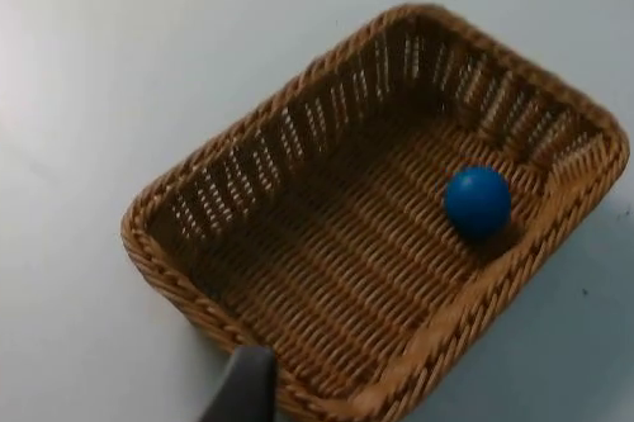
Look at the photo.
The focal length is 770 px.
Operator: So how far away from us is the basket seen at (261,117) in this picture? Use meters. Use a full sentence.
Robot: The range from the camera to the basket seen at (261,117) is 0.50 m.
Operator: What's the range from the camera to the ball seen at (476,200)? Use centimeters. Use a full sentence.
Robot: In this image, the depth of the ball seen at (476,200) is roughly 49 cm.
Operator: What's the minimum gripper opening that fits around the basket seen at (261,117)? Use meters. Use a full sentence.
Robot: Side to side, the width of the basket seen at (261,117) is about 0.20 m.
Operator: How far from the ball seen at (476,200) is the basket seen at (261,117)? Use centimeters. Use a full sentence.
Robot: The real-world distance between the basket seen at (261,117) and the ball seen at (476,200) is approximately 15 cm.
